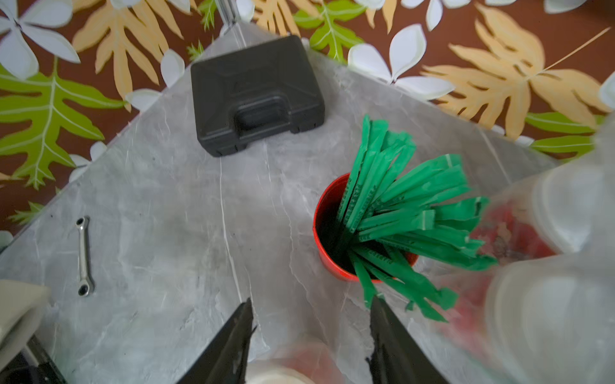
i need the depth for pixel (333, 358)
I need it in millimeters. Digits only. 301
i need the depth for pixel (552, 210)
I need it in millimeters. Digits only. 176
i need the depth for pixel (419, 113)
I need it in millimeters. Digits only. 427
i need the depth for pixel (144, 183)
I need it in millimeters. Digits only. 421
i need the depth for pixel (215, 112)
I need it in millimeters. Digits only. 383
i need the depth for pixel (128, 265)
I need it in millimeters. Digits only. 369
